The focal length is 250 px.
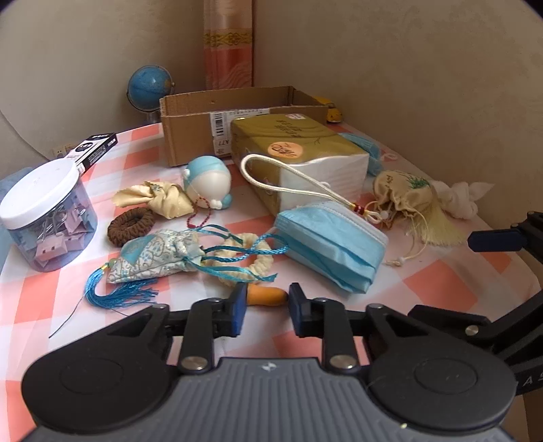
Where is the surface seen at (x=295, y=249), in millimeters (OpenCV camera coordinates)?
(20, 15, 185)

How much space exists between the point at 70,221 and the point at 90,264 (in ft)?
0.141

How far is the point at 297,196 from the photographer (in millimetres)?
210

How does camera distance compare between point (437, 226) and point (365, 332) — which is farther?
point (437, 226)

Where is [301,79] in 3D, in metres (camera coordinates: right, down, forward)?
(0.085, -0.387, 0.573)

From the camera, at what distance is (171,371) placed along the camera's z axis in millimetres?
56

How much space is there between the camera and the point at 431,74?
26.0 cm

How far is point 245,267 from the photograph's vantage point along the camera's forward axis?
17.4 cm

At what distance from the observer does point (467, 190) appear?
0.735 ft

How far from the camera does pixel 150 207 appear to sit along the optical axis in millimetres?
215

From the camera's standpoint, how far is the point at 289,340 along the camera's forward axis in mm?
144

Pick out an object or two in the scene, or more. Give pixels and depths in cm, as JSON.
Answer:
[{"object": "counter", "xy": [288, 343], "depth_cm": 14.2}, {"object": "cream scrunchie", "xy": [245, 262], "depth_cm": 18.1}]

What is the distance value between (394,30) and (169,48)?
3.536 feet

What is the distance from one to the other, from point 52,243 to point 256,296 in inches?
7.43

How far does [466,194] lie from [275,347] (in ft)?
0.866

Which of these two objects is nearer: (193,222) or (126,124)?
(193,222)

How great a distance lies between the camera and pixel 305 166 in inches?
7.66

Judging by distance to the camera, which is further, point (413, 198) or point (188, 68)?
point (188, 68)
